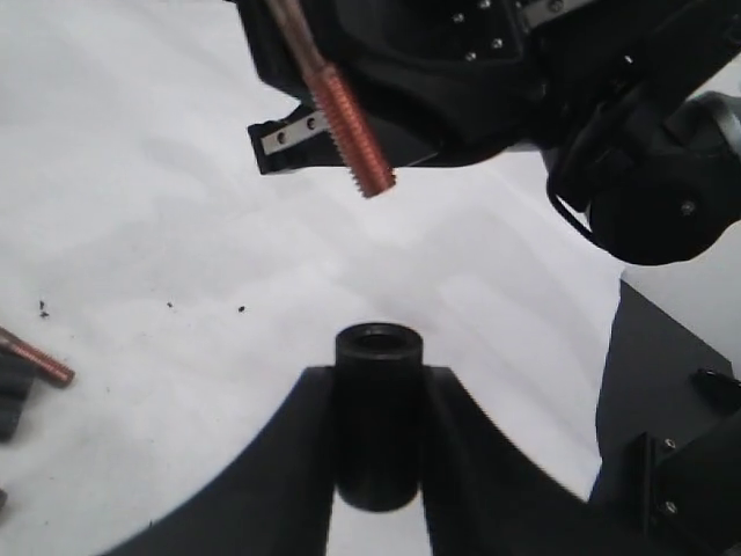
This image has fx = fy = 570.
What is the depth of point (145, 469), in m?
0.244
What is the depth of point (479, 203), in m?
0.640
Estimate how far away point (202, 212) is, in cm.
38.8
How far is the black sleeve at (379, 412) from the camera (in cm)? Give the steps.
Real size ~ 3.5 cm
Endpoints: (379, 323), (379, 512)
Size in pixels = 512 - 323 = 189 px
Distance = focal length * real size / size in pixels = 570 * 3.5 / 189 = 10.6 cm
